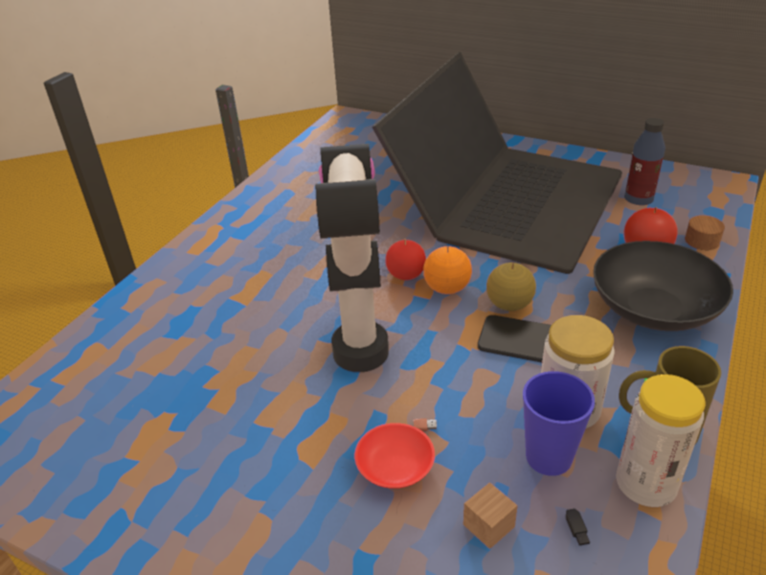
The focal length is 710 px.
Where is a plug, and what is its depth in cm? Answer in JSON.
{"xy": [577, 526], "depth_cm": 77.3}
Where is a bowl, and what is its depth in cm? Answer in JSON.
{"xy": [662, 285], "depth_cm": 109.7}
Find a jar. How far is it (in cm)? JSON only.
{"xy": [660, 440], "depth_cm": 72.7}
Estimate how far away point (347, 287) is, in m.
0.903
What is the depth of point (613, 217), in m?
1.260
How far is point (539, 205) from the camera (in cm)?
127.7
